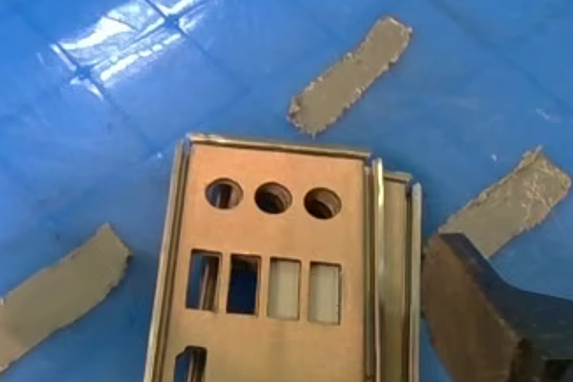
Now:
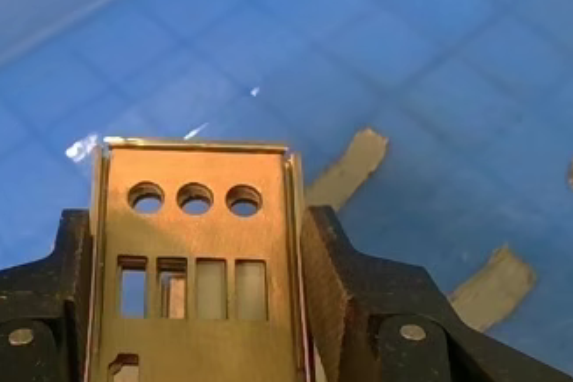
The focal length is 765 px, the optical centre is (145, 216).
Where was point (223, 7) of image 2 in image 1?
out of view
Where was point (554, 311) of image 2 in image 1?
out of view
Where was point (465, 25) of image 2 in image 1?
out of view
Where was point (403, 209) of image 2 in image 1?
[426, 105]
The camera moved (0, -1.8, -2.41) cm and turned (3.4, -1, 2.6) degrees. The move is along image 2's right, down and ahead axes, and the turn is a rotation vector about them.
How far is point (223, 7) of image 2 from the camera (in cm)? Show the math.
Same point in image 1: out of view, so can't triangulate
Depth by eye: about 26.6 cm
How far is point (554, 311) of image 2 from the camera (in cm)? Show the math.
Same point in image 1: out of view, so can't triangulate
Depth by eye: about 20.0 cm
